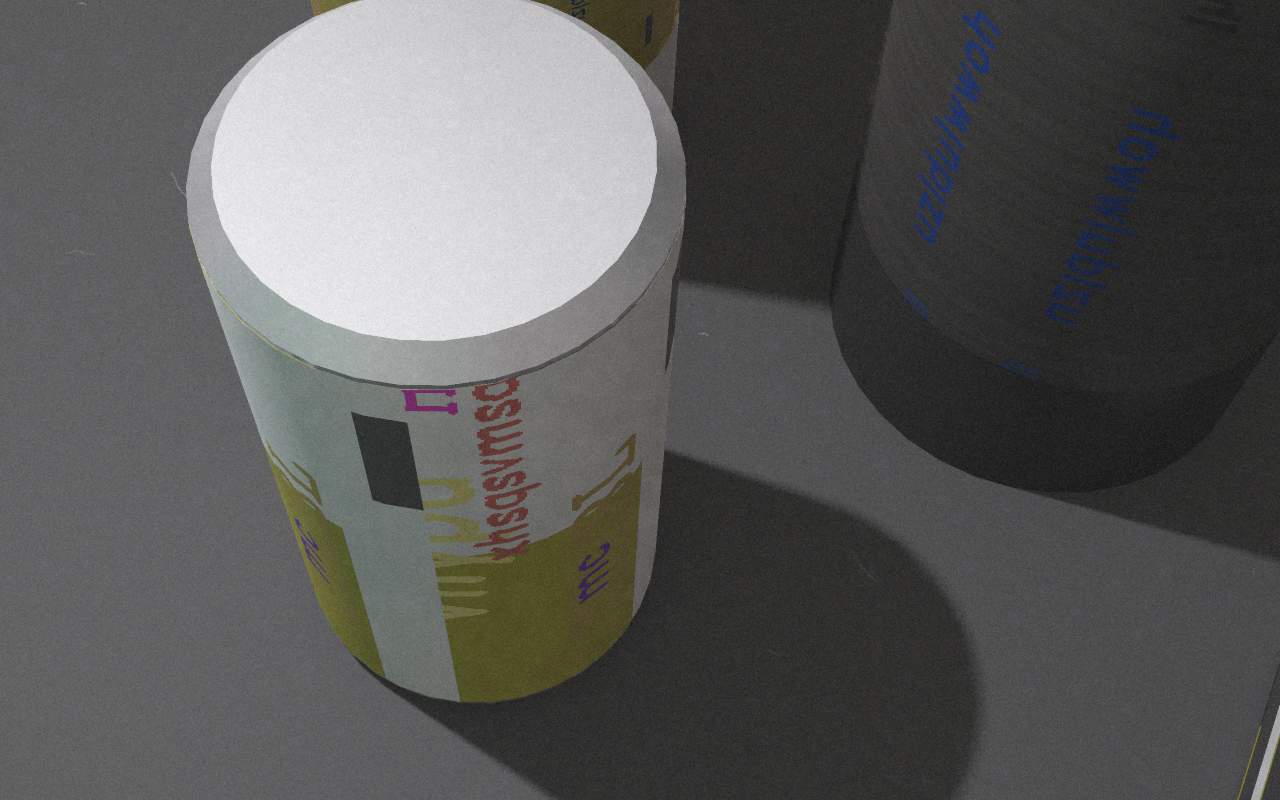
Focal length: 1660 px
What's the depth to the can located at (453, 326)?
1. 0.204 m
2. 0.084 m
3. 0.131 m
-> 1
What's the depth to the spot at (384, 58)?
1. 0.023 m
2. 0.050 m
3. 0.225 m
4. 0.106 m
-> 3
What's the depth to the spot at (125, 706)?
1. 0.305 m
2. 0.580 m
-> 1
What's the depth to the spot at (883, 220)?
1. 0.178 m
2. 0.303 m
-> 2
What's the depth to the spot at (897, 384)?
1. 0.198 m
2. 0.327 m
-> 2
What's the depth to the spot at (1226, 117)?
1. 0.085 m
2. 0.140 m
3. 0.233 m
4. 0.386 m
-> 3
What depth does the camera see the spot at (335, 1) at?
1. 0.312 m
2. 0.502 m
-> 1
